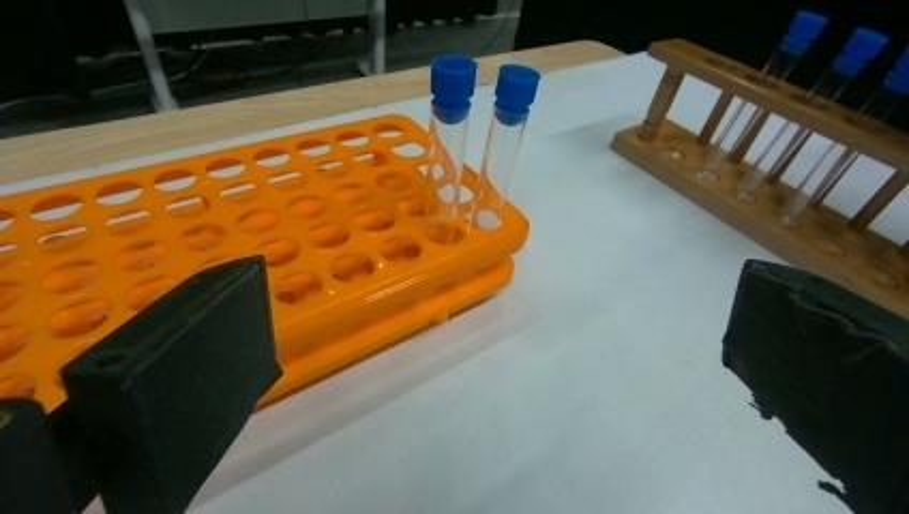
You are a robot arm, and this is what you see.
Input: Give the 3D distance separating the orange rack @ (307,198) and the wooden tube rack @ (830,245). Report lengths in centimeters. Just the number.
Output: 31.9
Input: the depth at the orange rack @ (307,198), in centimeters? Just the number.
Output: 21.8
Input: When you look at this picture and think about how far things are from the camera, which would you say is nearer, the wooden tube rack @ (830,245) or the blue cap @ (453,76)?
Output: blue cap
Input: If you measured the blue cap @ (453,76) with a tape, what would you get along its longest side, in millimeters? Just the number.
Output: 23
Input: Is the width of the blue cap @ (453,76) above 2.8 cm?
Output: No.
